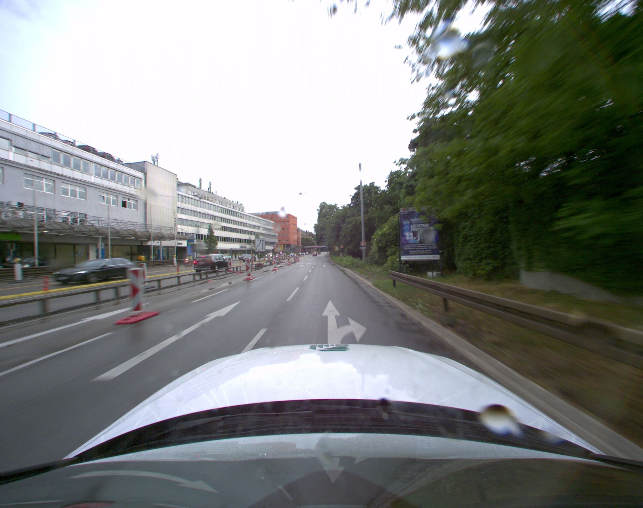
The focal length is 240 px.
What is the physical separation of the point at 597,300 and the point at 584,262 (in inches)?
31.7

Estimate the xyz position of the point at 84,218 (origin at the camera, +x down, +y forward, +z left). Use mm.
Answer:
(-4079, 29594, 29669)

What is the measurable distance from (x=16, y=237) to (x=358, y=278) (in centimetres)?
3983

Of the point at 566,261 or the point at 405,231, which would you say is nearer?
the point at 566,261

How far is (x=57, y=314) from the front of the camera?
6701mm

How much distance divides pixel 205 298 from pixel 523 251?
988cm

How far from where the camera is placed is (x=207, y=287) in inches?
455

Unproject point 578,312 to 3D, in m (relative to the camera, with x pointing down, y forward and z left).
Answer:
(1.02, 4.17, -4.37)

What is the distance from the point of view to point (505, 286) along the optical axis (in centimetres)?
703

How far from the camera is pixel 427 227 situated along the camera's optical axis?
11.8m

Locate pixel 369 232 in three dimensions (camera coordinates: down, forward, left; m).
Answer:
(-2.72, 33.15, -5.91)

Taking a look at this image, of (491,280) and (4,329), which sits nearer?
(4,329)

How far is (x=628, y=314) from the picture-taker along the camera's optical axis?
385cm

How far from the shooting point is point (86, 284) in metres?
14.3

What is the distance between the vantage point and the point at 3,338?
4.76 metres

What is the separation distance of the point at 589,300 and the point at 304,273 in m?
15.2

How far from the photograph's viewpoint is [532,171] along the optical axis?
5891mm

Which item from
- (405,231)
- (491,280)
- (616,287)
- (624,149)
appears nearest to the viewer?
(624,149)

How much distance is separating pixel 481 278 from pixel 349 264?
1403cm

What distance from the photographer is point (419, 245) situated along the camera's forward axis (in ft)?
38.9

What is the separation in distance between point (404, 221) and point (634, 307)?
836cm

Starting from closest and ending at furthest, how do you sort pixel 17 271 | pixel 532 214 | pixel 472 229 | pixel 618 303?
pixel 618 303 < pixel 532 214 < pixel 472 229 < pixel 17 271

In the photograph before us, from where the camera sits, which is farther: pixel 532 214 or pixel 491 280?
pixel 491 280
